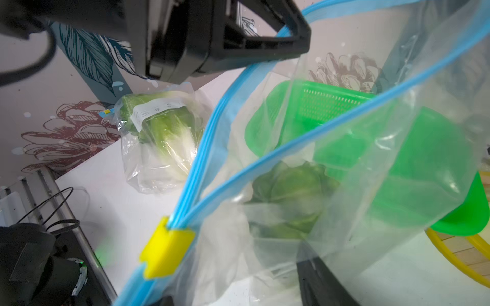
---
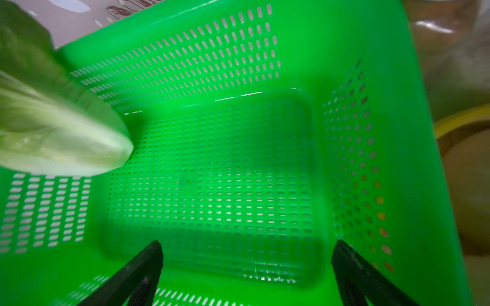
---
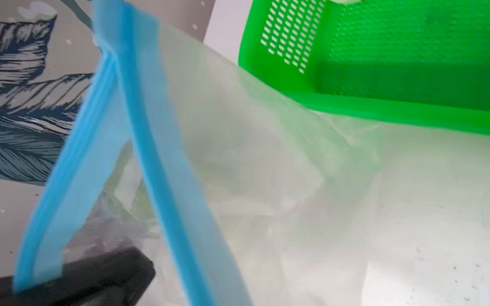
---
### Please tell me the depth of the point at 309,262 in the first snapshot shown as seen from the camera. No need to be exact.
3 inches

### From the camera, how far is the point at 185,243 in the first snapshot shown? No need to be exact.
3 inches

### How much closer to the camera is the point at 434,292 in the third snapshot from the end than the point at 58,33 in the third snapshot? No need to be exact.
14 inches

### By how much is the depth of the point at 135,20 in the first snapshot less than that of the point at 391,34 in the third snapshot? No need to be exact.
11 inches

